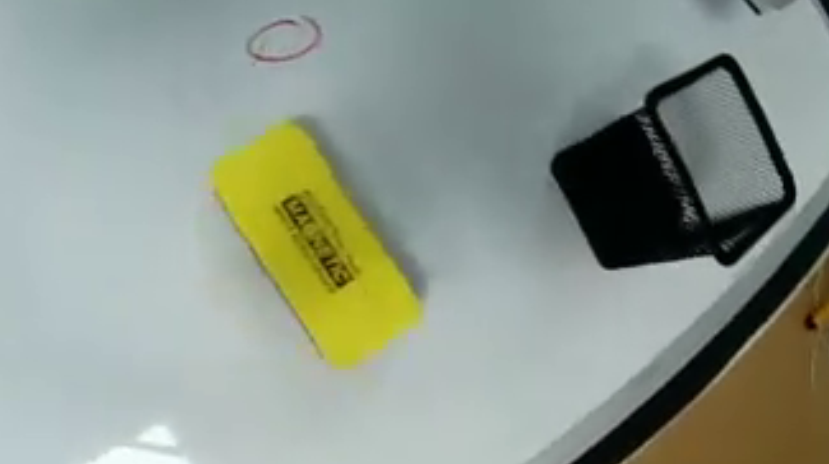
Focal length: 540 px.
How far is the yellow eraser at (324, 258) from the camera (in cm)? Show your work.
Physical span: about 10.9 cm
Edge pixels: (248, 143), (382, 345)
Span in the image = sqrt((382 - 248)^2 + (345 - 143)^2) = 242 px
Distance = focal length * physical span / span in the image = 540 * 10.9 / 242 = 24.3 cm
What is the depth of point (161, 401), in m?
0.246
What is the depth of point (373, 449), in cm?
25.9
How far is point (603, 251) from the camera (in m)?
0.273
